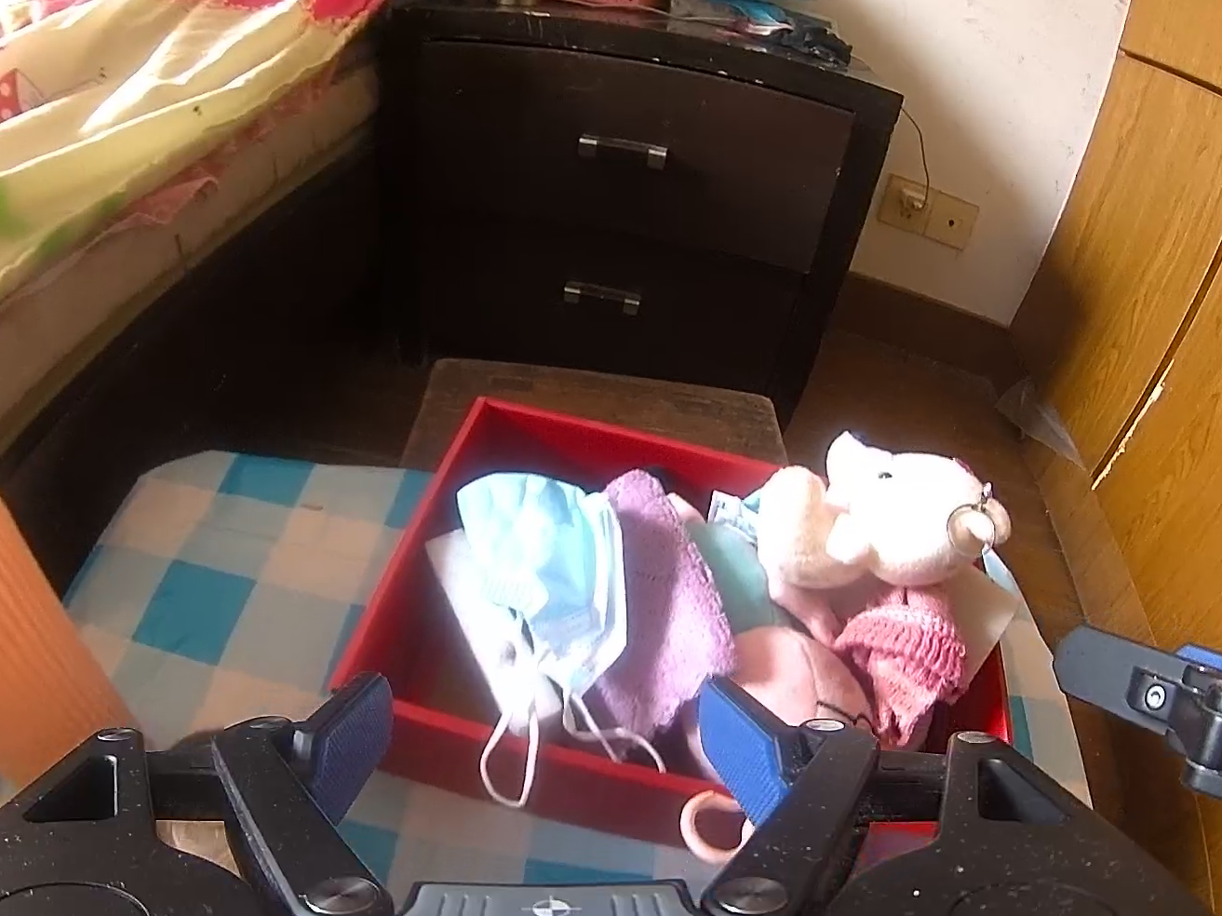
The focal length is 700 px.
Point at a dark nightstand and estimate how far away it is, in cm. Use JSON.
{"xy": [632, 193], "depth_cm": 65.7}
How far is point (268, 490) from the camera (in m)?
0.384
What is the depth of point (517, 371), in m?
0.512
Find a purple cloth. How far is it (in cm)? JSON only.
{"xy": [678, 626], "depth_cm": 25.5}
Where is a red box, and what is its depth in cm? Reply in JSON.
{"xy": [409, 639], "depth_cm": 29.4}
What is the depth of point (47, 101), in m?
0.393
